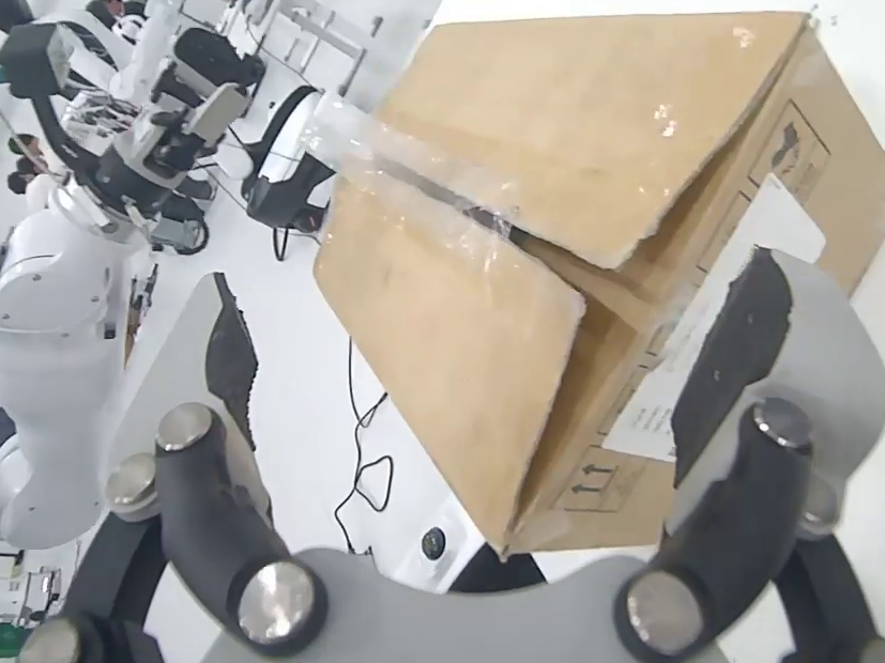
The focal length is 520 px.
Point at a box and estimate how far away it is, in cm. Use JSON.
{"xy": [652, 148], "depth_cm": 20.2}
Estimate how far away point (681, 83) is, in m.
0.203
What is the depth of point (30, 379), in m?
0.427
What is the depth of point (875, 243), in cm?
26.9
